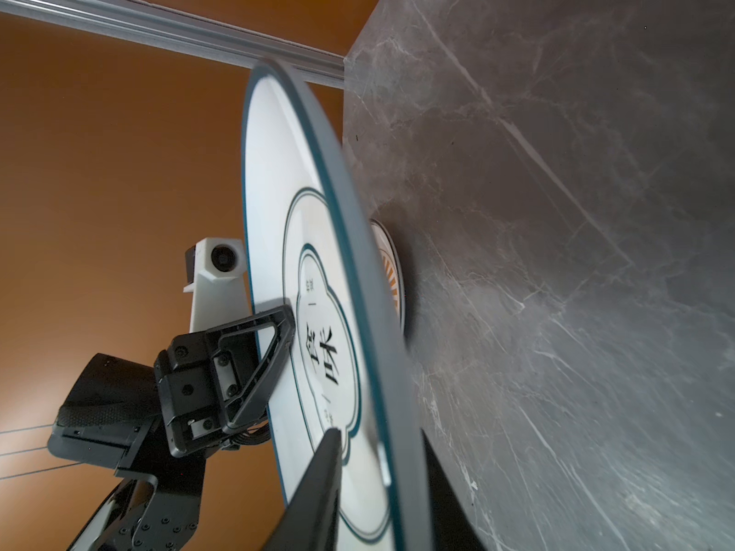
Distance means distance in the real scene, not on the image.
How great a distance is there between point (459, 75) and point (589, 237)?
0.595 feet

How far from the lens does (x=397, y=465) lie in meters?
0.06

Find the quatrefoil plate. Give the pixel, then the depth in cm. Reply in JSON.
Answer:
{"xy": [275, 191], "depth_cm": 16.7}

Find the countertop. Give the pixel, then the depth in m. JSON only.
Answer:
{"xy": [609, 286], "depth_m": 0.162}

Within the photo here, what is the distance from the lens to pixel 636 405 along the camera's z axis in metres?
0.15

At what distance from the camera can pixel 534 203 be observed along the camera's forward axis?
0.667ft

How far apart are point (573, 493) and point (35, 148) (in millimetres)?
764

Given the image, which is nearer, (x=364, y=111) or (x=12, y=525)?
(x=364, y=111)

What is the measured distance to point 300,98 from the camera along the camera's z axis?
8.2cm

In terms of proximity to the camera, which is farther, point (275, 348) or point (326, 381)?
point (275, 348)

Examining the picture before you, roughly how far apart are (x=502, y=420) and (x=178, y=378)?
0.23 m

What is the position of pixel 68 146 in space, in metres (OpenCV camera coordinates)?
(-0.475, -0.193, 0.494)

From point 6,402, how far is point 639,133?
2.749ft

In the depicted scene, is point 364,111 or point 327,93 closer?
point 364,111

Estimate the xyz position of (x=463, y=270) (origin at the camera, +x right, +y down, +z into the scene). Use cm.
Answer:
(8.4, -0.4, 27.0)

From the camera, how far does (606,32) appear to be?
16.0 cm

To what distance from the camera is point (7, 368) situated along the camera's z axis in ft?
1.65

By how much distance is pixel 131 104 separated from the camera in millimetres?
516

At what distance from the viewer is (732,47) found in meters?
0.12
